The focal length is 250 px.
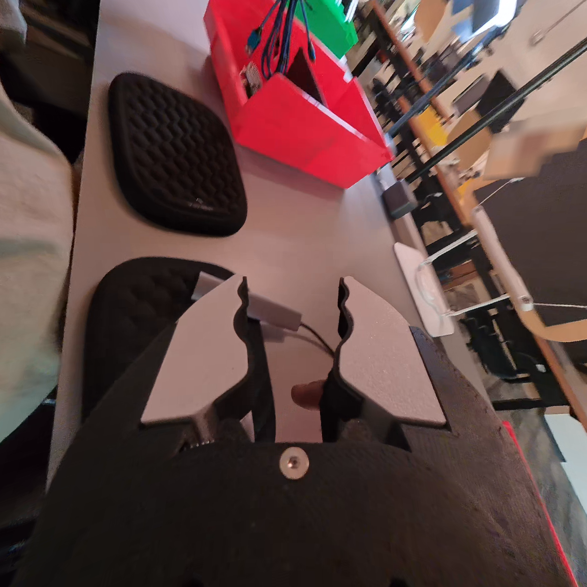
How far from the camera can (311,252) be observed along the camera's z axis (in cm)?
35.8

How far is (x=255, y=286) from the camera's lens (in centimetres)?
26.8

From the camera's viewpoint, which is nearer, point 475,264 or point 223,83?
point 223,83

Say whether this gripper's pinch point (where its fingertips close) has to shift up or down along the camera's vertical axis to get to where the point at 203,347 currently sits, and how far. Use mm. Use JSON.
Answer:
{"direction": "down", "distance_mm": 26}

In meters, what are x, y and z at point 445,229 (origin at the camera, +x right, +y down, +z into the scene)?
(1.772, -0.741, 2.863)

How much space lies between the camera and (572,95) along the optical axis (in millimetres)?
3300

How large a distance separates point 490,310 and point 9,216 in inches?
85.49

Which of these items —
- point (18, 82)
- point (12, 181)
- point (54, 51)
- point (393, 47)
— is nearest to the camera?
point (12, 181)

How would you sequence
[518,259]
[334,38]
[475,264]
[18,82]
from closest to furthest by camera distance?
[18,82], [518,259], [334,38], [475,264]

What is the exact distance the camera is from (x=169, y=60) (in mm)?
321

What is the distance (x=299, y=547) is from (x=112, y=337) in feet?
0.540

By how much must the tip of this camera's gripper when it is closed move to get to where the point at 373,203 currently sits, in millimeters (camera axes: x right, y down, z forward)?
(193, -209, 450)

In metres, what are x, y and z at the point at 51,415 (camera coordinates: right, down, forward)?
(-0.183, 0.092, 0.186)

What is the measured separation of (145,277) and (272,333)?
128 millimetres

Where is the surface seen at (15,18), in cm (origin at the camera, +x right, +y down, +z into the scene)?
(-24.4, -24.2, 21.6)

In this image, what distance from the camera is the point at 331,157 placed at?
16.24 inches

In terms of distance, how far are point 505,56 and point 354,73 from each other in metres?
3.143

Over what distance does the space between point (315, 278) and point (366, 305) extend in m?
0.240

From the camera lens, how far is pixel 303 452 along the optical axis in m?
0.052

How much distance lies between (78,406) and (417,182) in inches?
173.84

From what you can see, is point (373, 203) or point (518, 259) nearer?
point (518, 259)

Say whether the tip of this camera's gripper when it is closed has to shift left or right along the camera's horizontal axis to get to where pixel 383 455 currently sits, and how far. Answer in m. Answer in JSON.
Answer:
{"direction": "right", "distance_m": 0.019}

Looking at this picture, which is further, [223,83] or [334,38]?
[334,38]

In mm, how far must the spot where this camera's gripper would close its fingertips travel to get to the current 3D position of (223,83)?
354

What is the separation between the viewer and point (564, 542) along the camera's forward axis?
2.288 m

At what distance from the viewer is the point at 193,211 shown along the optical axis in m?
0.234

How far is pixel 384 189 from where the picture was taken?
0.668 meters
